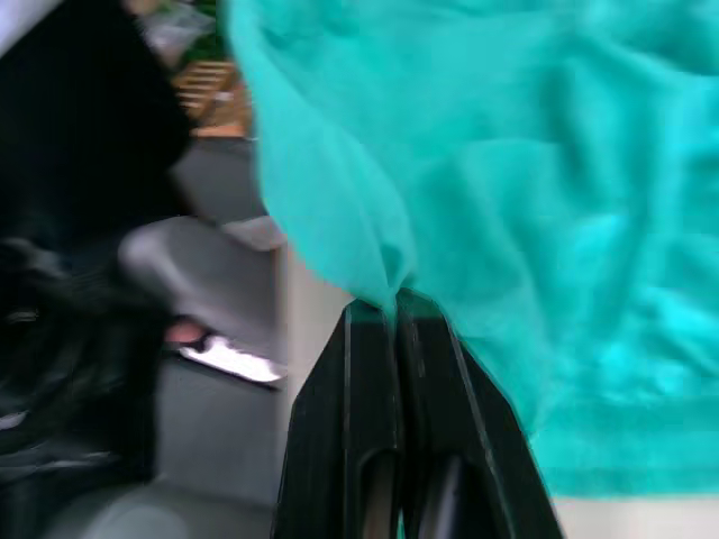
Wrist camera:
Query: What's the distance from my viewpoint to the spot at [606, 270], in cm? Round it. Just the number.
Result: 16
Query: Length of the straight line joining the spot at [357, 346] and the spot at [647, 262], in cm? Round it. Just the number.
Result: 14
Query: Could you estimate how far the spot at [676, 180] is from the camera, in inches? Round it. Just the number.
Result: 7
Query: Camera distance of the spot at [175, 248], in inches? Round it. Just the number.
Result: 17
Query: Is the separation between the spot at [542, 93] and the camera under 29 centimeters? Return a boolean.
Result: true
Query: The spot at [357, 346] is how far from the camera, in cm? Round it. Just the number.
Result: 7
